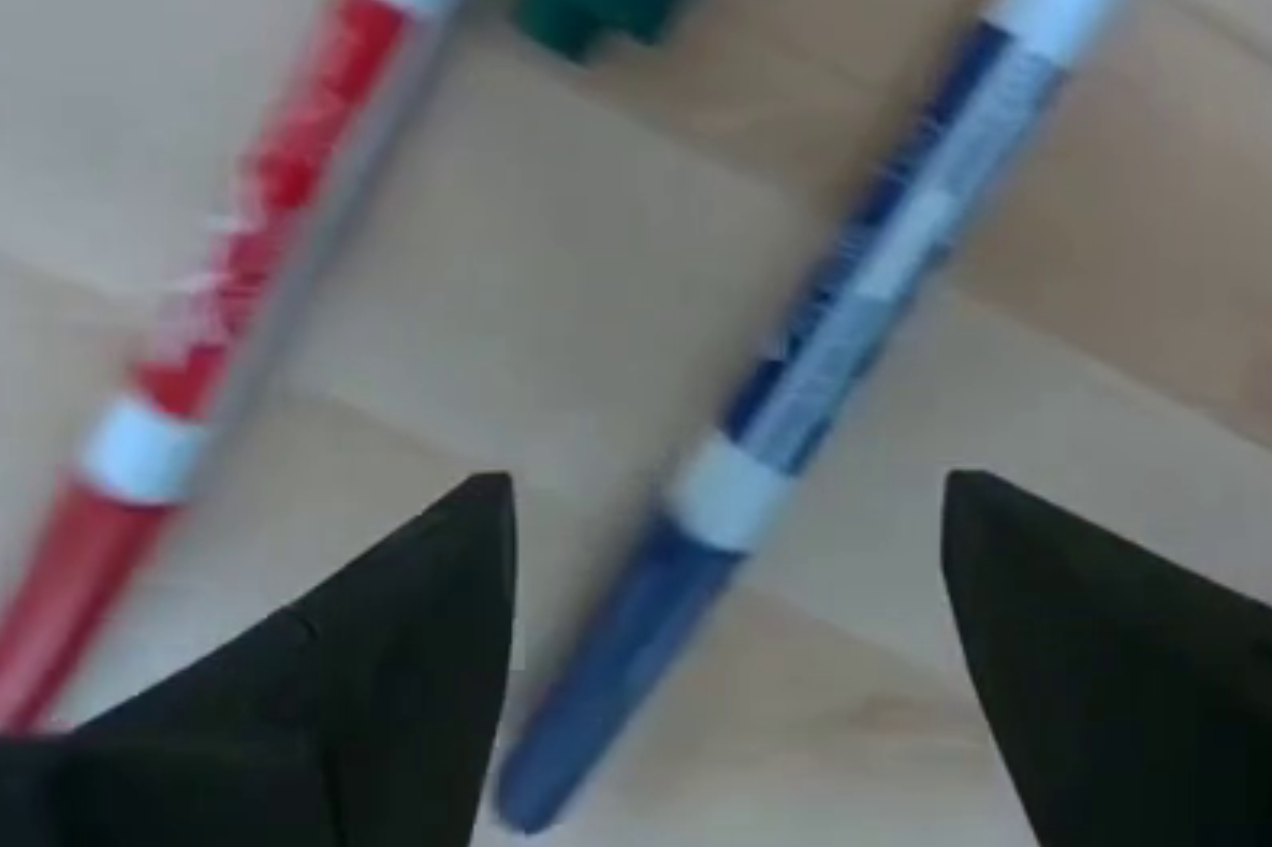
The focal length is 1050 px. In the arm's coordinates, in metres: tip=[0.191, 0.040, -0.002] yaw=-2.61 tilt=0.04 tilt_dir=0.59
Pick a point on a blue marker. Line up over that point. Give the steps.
Blue marker: at (887, 291)
Spot straight below the gripper: (730, 486)
Offset right in the picture ≈ 0.015 m
Offset up in the picture ≈ 0.022 m
Picture right, in the arm's axes = (cos(yaw), sin(yaw)) = (cos(-2.61), sin(-2.61)) = (-0.862, -0.507)
Picture up, in the arm's axes = (-sin(yaw), cos(yaw)) = (0.507, -0.862)
Move = offset right × picture right + offset up × picture up = 0.015 × (-0.862, -0.507) + 0.022 × (0.507, -0.862) = (-0.002, -0.027) m
New position = tip + move = (0.191, 0.040) + (-0.002, -0.027) = (0.189, 0.013) m
Distance to move = √((-0.002)² + (-0.027)²) = 0.027 m
Lined up to begin with (within 0.02 m)? 0.027 ≥ 0.02, so no
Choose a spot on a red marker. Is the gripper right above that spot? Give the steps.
Red marker: at (227, 355)
Spot straight below the gripper: (730, 486)
Offset right in the picture ≈ -0.053 m
Offset up in the picture ≈ 0.014 m
Picture right, in the arm's axes = (cos(yaw), sin(yaw)) = (cos(-2.61), sin(-2.61)) = (-0.862, -0.507)
Picture up, in the arm's axes = (-sin(yaw), cos(yaw)) = (0.507, -0.862)
Move = offset right × picture right + offset up × picture up = -0.053 × (-0.862, -0.507) + 0.014 × (0.507, -0.862) = (0.053, 0.015) m
New position = tip + move = (0.191, 0.040) + (0.053, 0.015) = (0.244, 0.055) m
Distance to move = √(0.053² + 0.015²) = 0.055 m
Lined up (within 0.02 m)? 0.055 ≥ 0.02, so no
